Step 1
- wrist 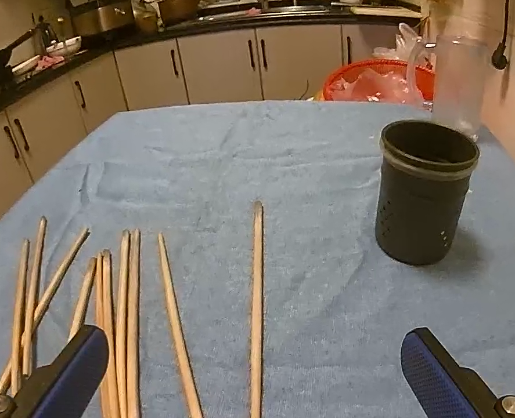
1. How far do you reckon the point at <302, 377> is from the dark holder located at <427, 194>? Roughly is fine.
From the point at <302, 377> to the dark holder located at <427, 194> it is 15 cm.
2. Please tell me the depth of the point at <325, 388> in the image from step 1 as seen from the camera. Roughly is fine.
The distance from the camera to the point at <325, 388> in the image from step 1 comes out to 20 cm.
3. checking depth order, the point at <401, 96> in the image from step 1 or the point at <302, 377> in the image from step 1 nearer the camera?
Between the point at <401, 96> in the image from step 1 and the point at <302, 377> in the image from step 1, the lens is nearest to the point at <302, 377> in the image from step 1.
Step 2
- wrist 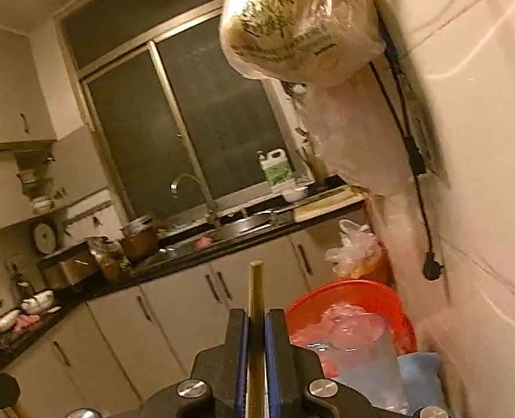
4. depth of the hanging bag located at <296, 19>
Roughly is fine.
The estimated depth of the hanging bag located at <296, 19> from the camera is 42 cm.
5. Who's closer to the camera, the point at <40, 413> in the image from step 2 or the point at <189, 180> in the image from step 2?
The point at <40, 413> in the image from step 2 and the point at <189, 180> in the image from step 2 differ in depth, and the closer of them is the point at <40, 413> in the image from step 2.
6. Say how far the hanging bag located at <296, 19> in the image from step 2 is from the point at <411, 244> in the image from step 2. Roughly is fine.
The actual distance between the hanging bag located at <296, 19> in the image from step 2 and the point at <411, 244> in the image from step 2 is close to 59 cm.
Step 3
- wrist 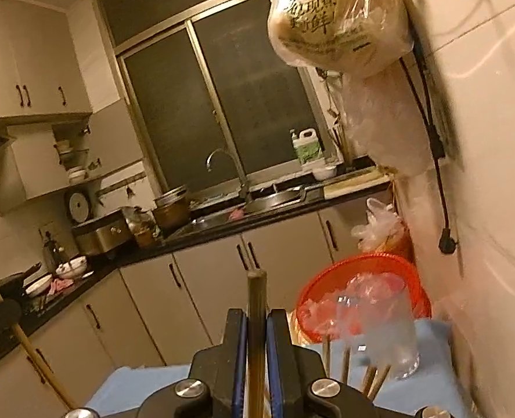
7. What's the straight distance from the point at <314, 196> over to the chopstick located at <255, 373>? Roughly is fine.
Measured in 3D, the distance from the point at <314, 196> to the chopstick located at <255, 373> is 150 cm.
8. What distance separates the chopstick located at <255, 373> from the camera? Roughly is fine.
By my estimate, the chopstick located at <255, 373> is 11 cm from the camera.
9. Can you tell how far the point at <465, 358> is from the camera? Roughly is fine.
The point at <465, 358> lies at roughly 70 cm from the camera.
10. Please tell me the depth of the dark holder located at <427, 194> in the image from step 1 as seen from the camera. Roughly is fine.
The distance between the lens and the dark holder located at <427, 194> in the image from step 1 is 24 cm.
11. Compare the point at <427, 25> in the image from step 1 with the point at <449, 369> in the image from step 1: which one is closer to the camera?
Of the point at <427, 25> in the image from step 1 and the point at <449, 369> in the image from step 1, the shallower in depth is the point at <449, 369> in the image from step 1.
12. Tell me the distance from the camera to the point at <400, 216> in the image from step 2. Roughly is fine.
The point at <400, 216> in the image from step 2 lies at roughly 84 cm from the camera.
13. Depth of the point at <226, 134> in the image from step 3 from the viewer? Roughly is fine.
The point at <226, 134> in the image from step 3 appears at a camera distance of 215 cm.
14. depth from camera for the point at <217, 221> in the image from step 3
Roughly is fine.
The scene depth at the point at <217, 221> in the image from step 3 is 181 cm.
